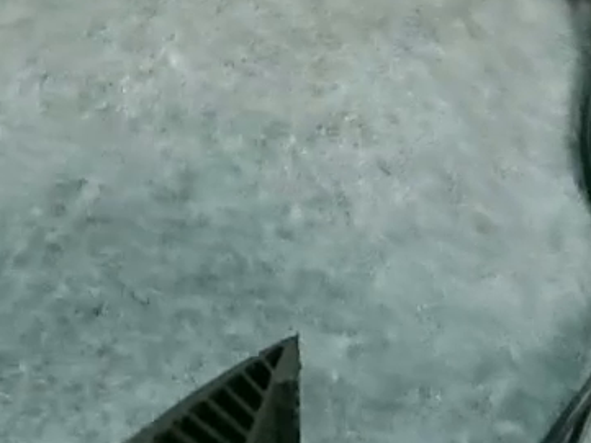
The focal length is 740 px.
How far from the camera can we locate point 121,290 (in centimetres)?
21.1

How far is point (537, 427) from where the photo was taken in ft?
0.640

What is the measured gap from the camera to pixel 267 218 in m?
0.216

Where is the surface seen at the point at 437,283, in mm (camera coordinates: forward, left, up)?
(208, -41, -18)

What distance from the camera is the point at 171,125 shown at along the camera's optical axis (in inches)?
8.88

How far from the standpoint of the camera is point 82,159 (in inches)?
8.80

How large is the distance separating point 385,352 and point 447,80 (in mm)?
86

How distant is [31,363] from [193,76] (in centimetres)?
9.6

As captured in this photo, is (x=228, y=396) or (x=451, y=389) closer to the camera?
(x=228, y=396)

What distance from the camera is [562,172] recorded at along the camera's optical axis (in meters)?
0.216

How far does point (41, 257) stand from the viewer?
0.215 metres

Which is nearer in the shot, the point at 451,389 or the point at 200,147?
the point at 451,389

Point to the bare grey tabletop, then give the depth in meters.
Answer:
[141,103], 0.228 meters

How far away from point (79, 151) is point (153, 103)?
26 mm

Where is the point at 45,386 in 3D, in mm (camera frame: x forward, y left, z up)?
(205, 68, -45)

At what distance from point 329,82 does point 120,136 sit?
65 mm

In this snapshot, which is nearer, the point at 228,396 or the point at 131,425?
the point at 228,396

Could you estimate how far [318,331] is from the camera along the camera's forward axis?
20.5 cm
